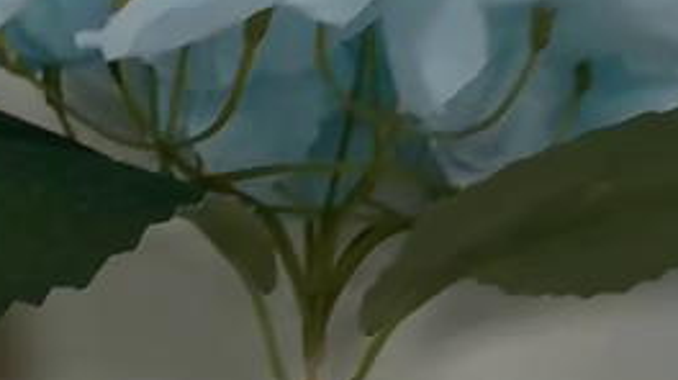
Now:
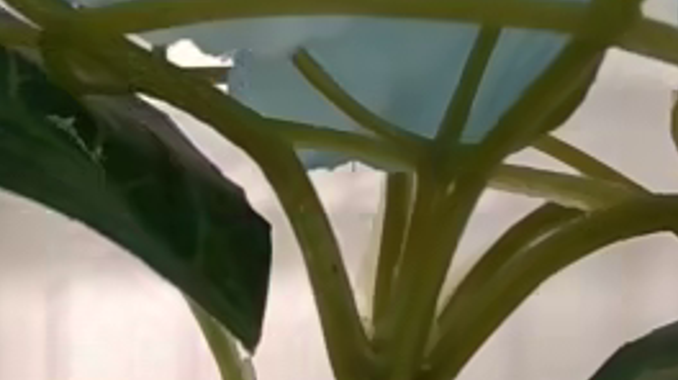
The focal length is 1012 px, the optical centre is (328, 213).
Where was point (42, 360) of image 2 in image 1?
out of view
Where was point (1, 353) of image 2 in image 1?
out of view
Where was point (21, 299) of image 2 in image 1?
out of view
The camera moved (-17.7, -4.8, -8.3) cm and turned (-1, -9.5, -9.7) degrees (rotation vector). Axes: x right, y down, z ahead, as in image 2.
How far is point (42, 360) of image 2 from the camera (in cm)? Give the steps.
Same point in image 1: out of view, so can't triangulate
Depth ≈ 35.2 cm
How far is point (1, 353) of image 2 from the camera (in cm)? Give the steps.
Same point in image 1: out of view, so can't triangulate
Depth ≈ 35.2 cm
